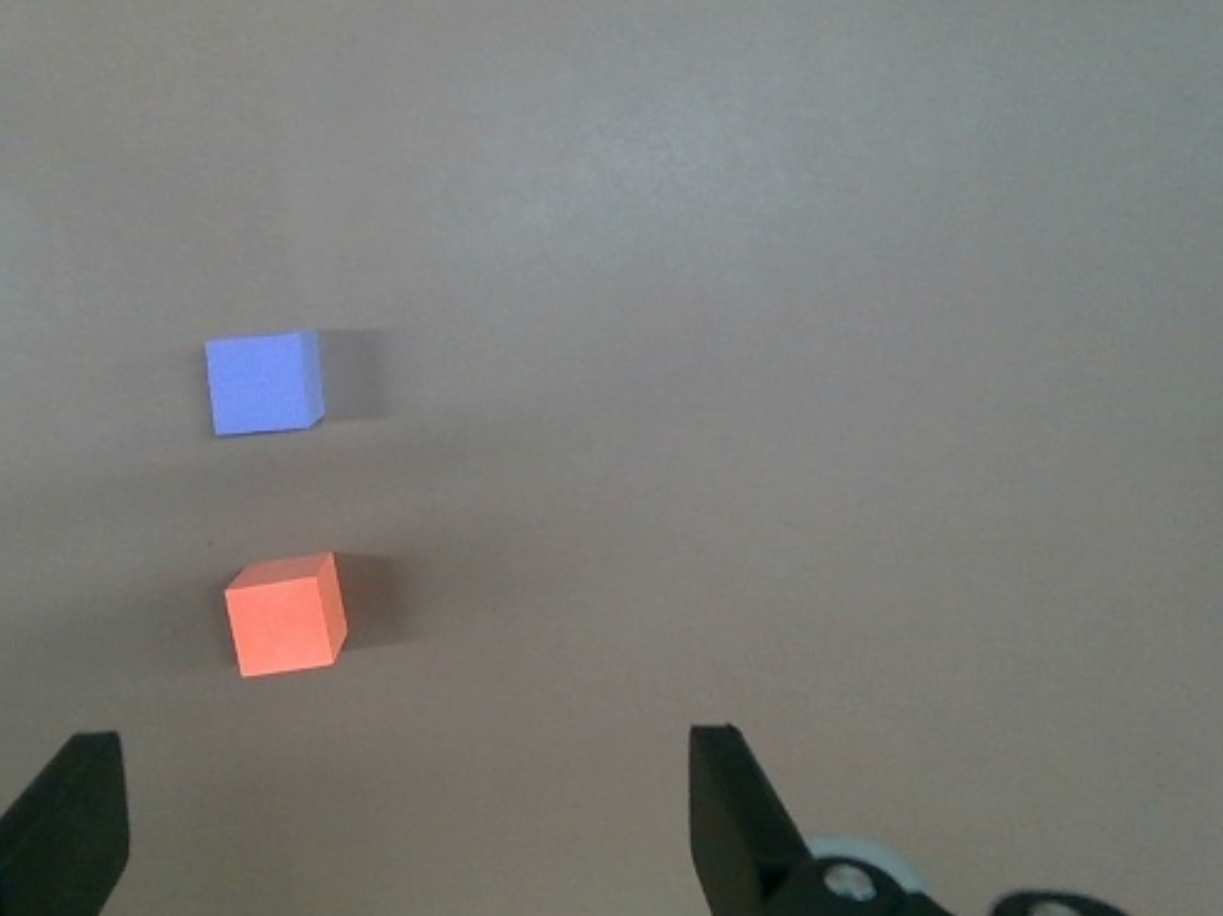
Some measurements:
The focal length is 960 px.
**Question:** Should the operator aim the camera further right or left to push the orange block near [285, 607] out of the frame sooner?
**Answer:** right

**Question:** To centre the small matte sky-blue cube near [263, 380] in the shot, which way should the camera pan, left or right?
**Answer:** left

